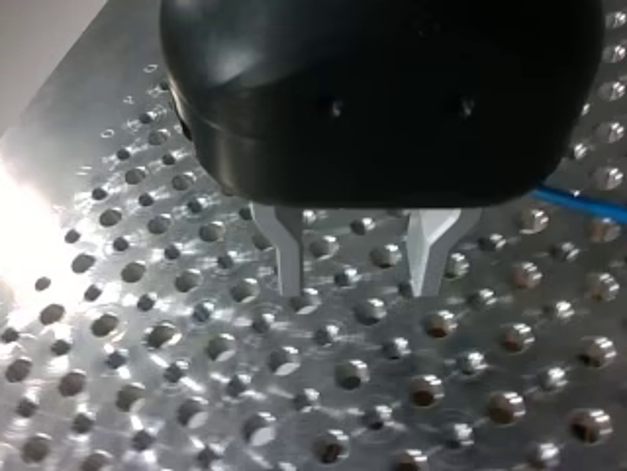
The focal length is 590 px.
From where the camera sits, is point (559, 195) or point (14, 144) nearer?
point (559, 195)

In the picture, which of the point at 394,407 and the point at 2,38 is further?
the point at 2,38

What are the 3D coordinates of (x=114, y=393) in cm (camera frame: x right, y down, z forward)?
(-5.8, 4.6, 17.3)

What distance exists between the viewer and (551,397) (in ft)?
0.495

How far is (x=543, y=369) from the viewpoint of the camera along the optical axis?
15.5 centimetres

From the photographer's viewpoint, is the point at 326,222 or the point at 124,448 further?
the point at 326,222

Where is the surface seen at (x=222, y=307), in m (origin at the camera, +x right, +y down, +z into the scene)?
(-0.028, 0.022, 0.184)

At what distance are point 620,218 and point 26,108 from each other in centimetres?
23.8

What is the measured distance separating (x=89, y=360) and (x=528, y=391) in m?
0.127

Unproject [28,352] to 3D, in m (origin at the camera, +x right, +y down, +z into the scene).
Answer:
(-0.089, 0.037, 0.187)

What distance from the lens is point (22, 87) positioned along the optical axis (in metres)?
0.275

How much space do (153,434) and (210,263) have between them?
57mm

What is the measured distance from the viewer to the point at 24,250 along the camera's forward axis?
0.700ft

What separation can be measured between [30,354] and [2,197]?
76mm

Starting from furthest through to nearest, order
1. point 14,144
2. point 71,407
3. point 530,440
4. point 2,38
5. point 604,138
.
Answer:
1. point 2,38
2. point 14,144
3. point 604,138
4. point 71,407
5. point 530,440

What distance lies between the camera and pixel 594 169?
18.9 centimetres

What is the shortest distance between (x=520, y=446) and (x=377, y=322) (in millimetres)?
50

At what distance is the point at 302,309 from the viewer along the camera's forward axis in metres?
0.179

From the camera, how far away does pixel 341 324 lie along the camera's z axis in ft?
0.569

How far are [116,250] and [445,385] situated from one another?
4.69 inches

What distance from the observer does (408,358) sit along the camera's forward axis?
0.164 metres

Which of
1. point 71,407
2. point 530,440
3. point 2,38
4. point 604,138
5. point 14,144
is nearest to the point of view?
point 530,440

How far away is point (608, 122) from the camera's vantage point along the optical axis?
0.200m
